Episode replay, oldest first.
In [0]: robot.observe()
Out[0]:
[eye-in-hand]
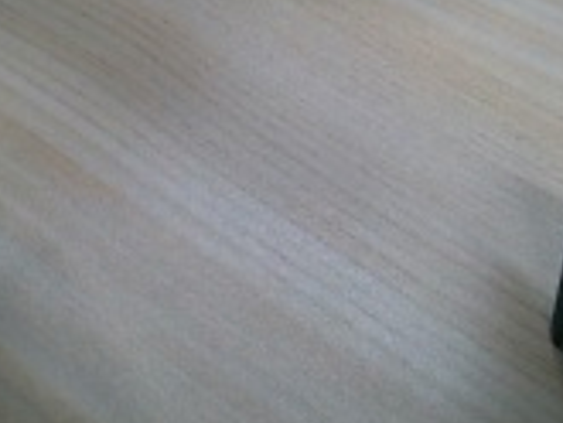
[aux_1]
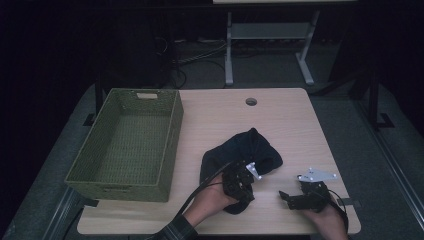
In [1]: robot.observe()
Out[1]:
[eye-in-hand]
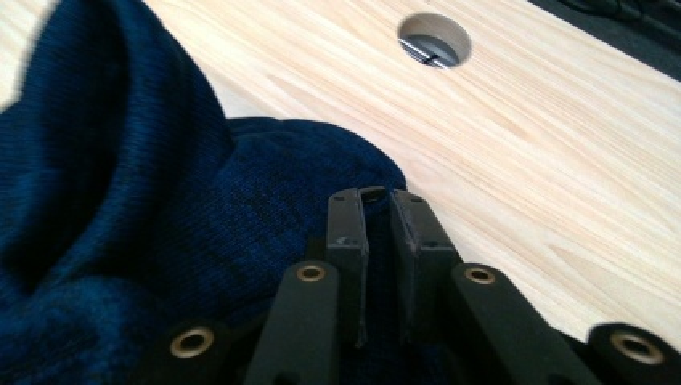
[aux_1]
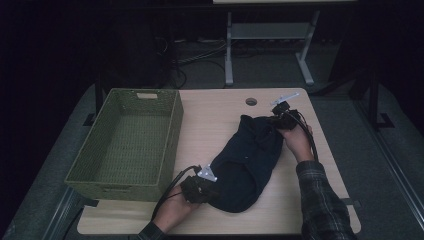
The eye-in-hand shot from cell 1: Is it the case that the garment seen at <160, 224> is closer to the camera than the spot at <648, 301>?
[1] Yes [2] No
[1] Yes
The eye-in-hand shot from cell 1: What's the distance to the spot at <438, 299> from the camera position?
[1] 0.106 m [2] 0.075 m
[2] 0.075 m
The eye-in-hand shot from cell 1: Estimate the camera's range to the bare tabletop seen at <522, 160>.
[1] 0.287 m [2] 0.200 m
[2] 0.200 m
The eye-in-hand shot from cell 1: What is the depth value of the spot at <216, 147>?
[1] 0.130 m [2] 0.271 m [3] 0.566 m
[1] 0.130 m
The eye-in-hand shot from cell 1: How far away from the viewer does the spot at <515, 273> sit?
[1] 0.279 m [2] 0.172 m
[2] 0.172 m
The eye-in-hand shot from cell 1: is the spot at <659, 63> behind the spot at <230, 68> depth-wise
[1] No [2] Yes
[2] Yes
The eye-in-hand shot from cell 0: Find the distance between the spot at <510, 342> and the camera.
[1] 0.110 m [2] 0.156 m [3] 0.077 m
[1] 0.110 m
